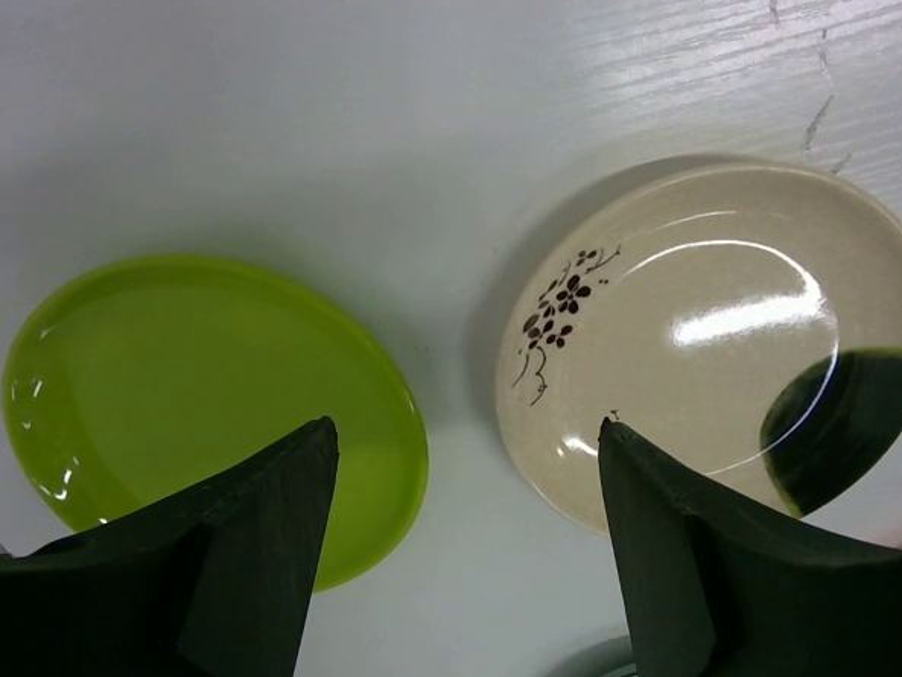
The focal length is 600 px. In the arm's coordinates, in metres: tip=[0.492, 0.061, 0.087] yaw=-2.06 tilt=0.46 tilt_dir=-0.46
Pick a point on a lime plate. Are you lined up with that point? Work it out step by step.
Lime plate: pixel (168, 359)
Where the gripper would land: (475, 332)
Error right in the image ≈ -0.109 m
Error up in the image ≈ -0.006 m
Image right, in the arm's axes = (cos(yaw), sin(yaw)) = (cos(-2.06), sin(-2.06)) = (-0.470, -0.883)
Image up, in the arm's axes = (-sin(yaw), cos(yaw)) = (0.883, -0.470)
Move = error right * image right + error up * image up = -0.109 * (-0.470, -0.883) + (-0.006) * (0.883, -0.470) = (0.046, 0.099) m
Goal = tip + move = (0.492, 0.061) + (0.046, 0.099) = (0.538, 0.160) m
Length of the move = sqrt(0.046^2 + 0.099^2) = 0.109 m
Lined up (within 0.02 m)? 0.109 >= 0.02, so no
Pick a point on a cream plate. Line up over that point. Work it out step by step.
Cream plate: pixel (715, 329)
Where the gripper would land: (475, 332)
Error right in the image ≈ 0.085 m
Error up in the image ≈ 0.001 m
Image right, in the arm's axes = (cos(yaw), sin(yaw)) = (cos(-2.06), sin(-2.06)) = (-0.470, -0.883)
Image up, in the arm's axes = (-sin(yaw), cos(yaw)) = (0.883, -0.470)
Move = error right * image right + error up * image up = 0.085 * (-0.470, -0.883) + 0.001 * (0.883, -0.470) = (-0.039, -0.076) m
Goal = tip + move = (0.492, 0.061) + (-0.039, -0.076) = (0.453, -0.015) m
Length of the move = sqrt((-0.039)^2 + (-0.076)^2) = 0.085 m
Lined up to begin with (within 0.02 m)? 0.085 >= 0.02, so no
